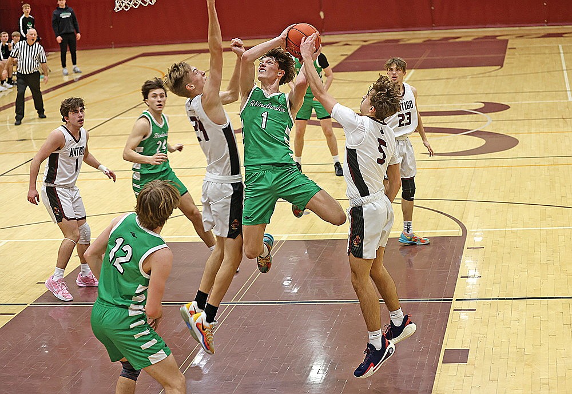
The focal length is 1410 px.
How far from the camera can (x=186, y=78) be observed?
10.8 meters

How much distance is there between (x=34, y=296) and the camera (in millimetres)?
13185

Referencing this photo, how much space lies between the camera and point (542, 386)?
29.8ft

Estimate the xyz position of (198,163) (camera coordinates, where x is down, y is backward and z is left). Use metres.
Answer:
(-0.51, -21.52, 1.34)

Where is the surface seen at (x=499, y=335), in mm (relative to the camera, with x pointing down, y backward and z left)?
(1031, -10514, -1587)

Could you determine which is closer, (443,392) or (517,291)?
(443,392)

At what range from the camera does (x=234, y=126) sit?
2597 centimetres

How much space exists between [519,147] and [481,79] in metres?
10.7

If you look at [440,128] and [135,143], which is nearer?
[135,143]

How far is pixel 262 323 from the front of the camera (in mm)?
11469

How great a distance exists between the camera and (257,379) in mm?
9812

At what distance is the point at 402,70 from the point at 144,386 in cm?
547

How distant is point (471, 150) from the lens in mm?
21087

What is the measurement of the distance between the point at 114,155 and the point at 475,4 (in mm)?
25816

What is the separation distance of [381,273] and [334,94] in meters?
20.3

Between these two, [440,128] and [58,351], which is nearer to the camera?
[58,351]

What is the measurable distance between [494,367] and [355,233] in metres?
1.32

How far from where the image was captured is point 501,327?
10.7 metres

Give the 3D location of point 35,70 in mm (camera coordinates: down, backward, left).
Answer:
(-2562, -28475, 5060)

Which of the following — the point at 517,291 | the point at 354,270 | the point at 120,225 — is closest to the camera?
the point at 120,225

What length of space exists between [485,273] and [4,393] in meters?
4.75

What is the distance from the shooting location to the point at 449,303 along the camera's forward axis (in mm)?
11678

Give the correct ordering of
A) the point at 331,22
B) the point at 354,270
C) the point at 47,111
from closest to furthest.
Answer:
the point at 354,270 → the point at 47,111 → the point at 331,22
